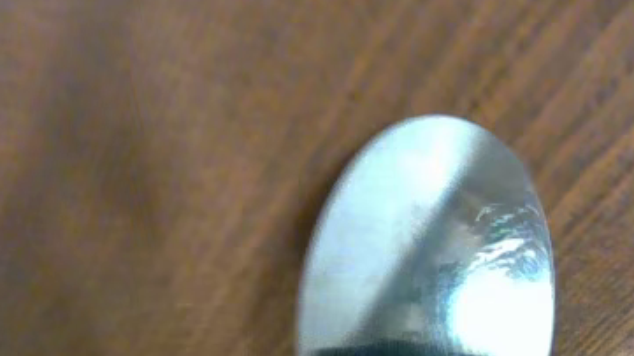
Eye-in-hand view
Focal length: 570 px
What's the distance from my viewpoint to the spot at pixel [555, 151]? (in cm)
9.0 cm
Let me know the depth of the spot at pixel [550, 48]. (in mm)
88 mm
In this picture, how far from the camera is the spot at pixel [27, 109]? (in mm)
129 mm
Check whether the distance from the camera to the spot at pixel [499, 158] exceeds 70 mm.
Yes
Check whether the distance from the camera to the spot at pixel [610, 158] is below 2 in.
No
